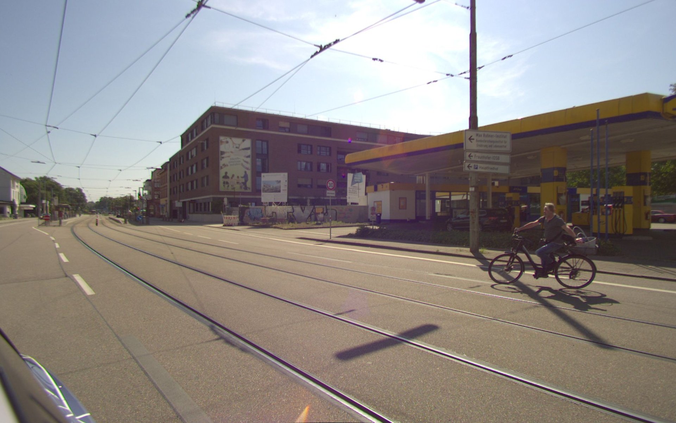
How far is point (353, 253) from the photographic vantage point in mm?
13176

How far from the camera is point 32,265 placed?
10.4m

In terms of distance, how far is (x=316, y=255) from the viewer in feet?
41.0

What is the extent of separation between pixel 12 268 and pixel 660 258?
18640 mm

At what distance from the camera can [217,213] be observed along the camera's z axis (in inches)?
2077

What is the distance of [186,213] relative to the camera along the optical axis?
7105cm

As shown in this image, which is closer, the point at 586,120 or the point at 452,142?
the point at 586,120

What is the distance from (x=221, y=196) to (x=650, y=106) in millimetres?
50879

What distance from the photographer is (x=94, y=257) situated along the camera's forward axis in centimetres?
1218

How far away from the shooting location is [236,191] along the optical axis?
2191 inches

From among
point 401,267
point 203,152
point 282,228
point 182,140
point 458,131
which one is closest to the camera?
point 401,267

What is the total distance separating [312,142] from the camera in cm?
6215

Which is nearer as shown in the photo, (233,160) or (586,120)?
(586,120)

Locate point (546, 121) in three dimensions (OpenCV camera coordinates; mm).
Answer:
(9225, -3718, 15183)

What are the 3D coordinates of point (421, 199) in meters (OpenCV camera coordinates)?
(8.20, -0.99, 32.22)

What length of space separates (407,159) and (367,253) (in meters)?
11.7

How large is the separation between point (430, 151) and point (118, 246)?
16.8 m

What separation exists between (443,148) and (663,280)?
1279 centimetres

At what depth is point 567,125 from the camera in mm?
14574

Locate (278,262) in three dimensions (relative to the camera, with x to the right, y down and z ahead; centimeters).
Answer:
(-163, 152, 1048)

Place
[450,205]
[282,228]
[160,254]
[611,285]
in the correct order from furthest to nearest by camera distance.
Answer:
[450,205]
[282,228]
[160,254]
[611,285]

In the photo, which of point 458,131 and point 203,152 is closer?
point 458,131

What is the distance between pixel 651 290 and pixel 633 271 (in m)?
2.77
